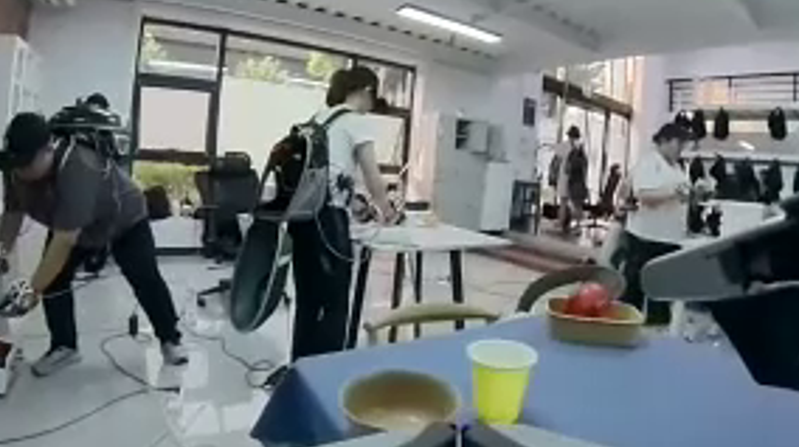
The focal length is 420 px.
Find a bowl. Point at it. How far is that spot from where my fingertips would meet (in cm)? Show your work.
Where the fingertips would meet: at (486, 413), depth ≈ 11.0 cm
Bowl: at (398, 406), depth ≈ 42.7 cm
Ahead = object depth - fingertip depth = 42.7 - 11.0 = 31.7 cm
Right of the fingertips ≈ -7.1 cm
Down from the fingertips ≈ 14.6 cm
Straight-line distance = √(ahead² + right² + down²) = √(31.7² + (-7.1)² + 14.6²) = 35.6 cm
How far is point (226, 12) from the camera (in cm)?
401.9
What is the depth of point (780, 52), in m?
4.399
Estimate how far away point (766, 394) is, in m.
0.495
